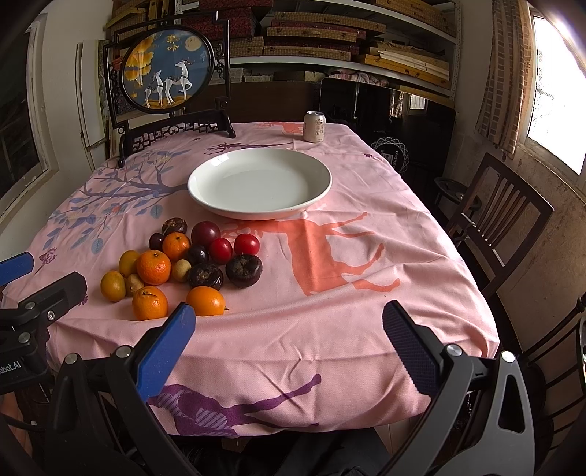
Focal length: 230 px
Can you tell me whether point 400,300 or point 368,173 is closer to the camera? point 400,300
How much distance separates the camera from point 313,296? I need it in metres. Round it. 0.23 m
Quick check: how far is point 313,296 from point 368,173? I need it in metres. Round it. 0.34 m
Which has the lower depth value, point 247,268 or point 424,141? point 247,268
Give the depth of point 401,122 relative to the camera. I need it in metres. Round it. 1.15 m
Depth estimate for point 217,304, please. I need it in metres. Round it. 0.20 m
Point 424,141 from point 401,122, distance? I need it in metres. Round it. 0.21 m
